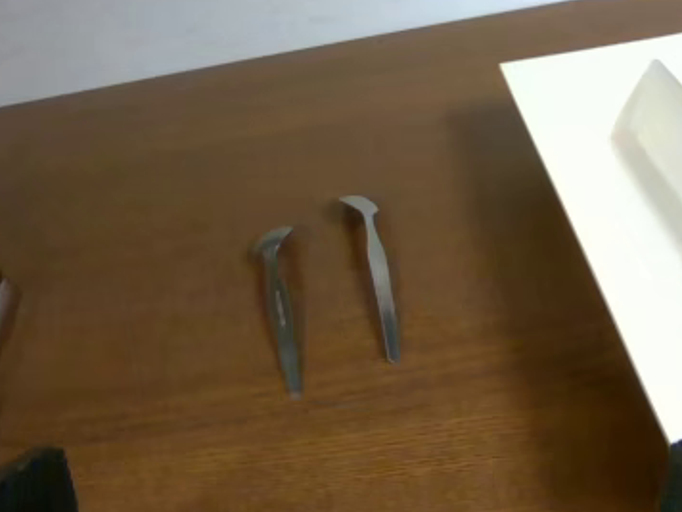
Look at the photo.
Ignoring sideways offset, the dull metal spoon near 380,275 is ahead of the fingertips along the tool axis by 22.8 cm.
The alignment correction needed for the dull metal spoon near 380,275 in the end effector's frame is 0.4 cm to the right and 8.5 cm down.
